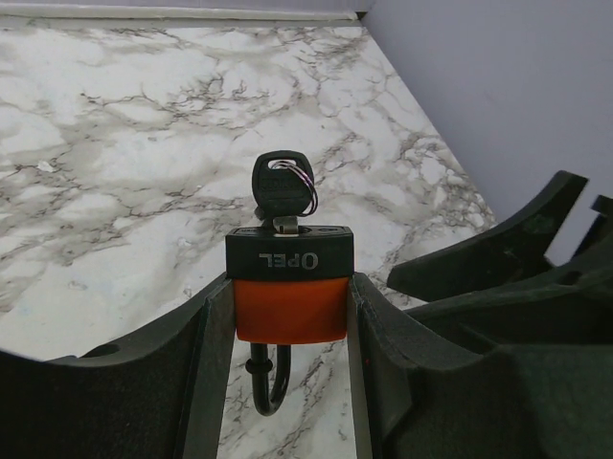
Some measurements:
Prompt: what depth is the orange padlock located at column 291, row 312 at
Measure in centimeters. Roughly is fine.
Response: Approximately 13 centimeters.

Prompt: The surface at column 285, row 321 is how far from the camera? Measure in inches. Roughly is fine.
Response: That's 5 inches.

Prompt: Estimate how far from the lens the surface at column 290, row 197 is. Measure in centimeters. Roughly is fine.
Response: I'd say 13 centimeters.

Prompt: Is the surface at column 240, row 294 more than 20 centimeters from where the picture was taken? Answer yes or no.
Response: no

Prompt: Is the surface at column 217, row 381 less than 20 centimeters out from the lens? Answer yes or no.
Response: yes

